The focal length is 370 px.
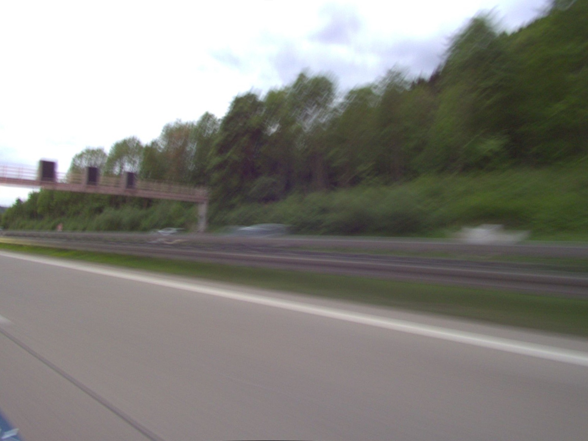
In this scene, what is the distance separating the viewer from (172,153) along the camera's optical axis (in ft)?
216

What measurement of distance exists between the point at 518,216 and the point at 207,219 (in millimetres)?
37399

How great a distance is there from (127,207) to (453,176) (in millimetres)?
63365

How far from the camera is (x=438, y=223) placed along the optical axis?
32.2 m

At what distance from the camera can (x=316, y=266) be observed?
801 cm

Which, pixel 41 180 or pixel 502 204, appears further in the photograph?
pixel 41 180

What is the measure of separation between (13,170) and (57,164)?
358 centimetres

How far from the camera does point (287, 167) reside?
57274mm

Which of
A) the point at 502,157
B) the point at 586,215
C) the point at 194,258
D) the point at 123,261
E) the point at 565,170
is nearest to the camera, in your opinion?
the point at 194,258

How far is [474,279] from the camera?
618 centimetres

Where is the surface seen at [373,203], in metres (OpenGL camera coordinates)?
(7.39, 1.57, -34.82)

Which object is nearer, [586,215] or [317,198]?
[586,215]

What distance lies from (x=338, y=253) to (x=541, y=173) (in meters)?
31.7

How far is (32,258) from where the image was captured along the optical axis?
53.0 feet

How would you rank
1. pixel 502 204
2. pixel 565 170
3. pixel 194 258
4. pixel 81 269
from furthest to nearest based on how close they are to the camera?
pixel 565 170 > pixel 502 204 > pixel 81 269 > pixel 194 258

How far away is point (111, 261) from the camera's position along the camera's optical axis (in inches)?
527

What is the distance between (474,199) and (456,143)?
13678 mm

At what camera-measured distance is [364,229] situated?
35.6m

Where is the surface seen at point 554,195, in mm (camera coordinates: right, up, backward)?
(19382, 1807, -28676)

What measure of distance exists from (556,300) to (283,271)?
543 cm

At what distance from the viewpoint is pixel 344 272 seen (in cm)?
757

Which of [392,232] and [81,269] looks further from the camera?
[392,232]

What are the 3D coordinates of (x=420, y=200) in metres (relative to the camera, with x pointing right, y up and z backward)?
(11.09, 1.68, -33.18)
